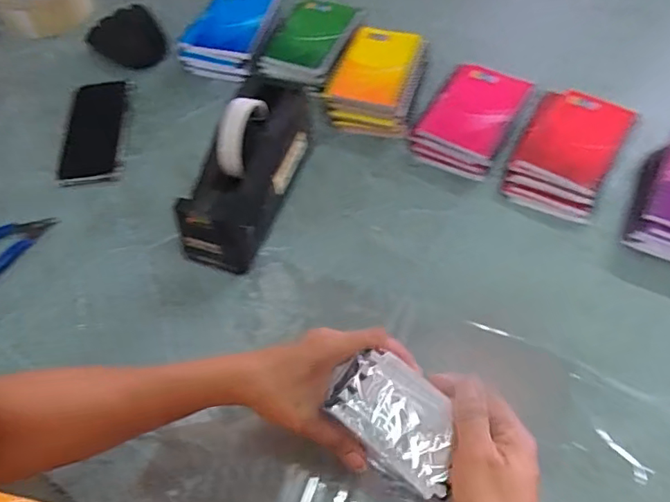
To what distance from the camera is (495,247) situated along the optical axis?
0.564 metres

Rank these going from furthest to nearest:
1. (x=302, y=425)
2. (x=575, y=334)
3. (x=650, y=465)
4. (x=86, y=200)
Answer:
(x=86, y=200), (x=575, y=334), (x=650, y=465), (x=302, y=425)

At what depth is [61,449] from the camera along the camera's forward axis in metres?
0.379

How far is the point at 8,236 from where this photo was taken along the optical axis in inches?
24.37

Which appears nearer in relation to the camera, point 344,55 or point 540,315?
point 540,315

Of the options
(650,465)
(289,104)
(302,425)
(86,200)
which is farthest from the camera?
(86,200)

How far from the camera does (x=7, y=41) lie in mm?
873

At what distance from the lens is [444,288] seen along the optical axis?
1.783 feet

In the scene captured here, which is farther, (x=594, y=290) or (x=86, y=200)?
(x=86, y=200)

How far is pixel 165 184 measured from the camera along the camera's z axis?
62.4cm

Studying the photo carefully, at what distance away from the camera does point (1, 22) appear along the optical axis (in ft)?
2.903

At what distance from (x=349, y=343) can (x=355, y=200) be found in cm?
26.9

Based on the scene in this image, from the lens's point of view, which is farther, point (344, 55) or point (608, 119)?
point (344, 55)

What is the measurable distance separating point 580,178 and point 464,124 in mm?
137

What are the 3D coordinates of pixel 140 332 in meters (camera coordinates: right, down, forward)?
(-0.206, 0.086, 0.556)

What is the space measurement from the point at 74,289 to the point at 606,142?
2.013ft

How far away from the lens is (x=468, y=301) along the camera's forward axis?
53.3 cm

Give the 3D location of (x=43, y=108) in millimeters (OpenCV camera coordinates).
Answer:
(-427, -208, 765)

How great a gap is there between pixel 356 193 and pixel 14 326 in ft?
1.319

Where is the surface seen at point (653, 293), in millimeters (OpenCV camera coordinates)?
(313, 42, 534)

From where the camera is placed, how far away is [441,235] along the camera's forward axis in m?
0.580

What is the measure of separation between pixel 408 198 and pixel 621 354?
26.3 cm

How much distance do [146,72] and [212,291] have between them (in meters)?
0.399
